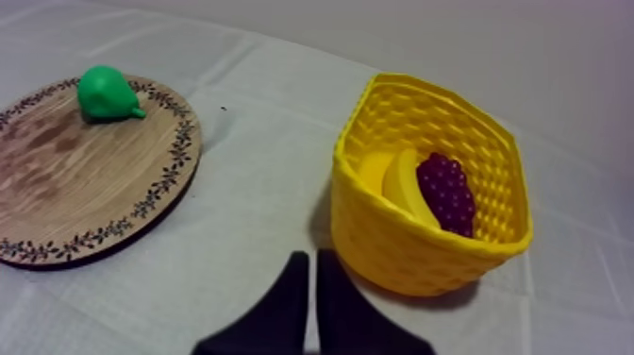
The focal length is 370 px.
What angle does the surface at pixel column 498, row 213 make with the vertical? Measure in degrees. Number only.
13

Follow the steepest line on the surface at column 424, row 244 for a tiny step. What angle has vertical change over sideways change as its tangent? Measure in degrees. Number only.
83

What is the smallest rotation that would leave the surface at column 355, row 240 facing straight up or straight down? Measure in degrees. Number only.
82

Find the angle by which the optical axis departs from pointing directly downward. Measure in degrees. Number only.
47

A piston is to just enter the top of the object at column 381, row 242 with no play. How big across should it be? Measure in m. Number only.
0.219

